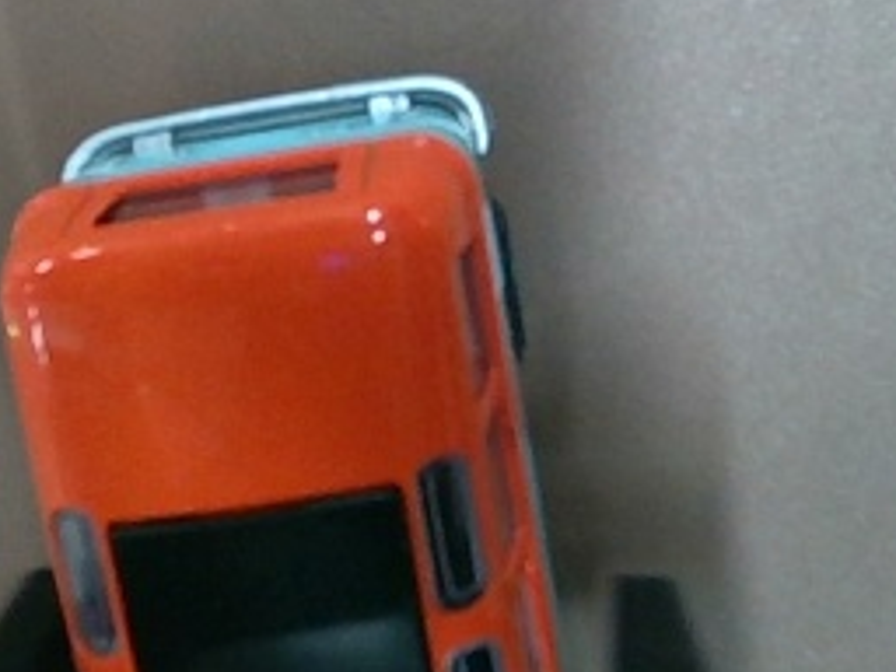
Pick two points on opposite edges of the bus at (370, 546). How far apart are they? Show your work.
Actual span ≈ 4.7 cm
Endpoints: (60, 598), (540, 518)
Span in pixels = sqrt((540 - 60)^2 + (598 - 518)^2) = 487 px
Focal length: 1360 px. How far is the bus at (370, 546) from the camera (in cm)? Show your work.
Depth = focal length * actual span / span in pixels = 1360 * 4.7 / 487 = 13.1 cm
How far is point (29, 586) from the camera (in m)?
0.148
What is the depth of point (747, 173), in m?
0.161
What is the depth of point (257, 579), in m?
0.124
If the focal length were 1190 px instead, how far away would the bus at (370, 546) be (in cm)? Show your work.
Depth = focal length * actual span / span in pixels = 1190 * 4.7 / 487 = 11.5 cm
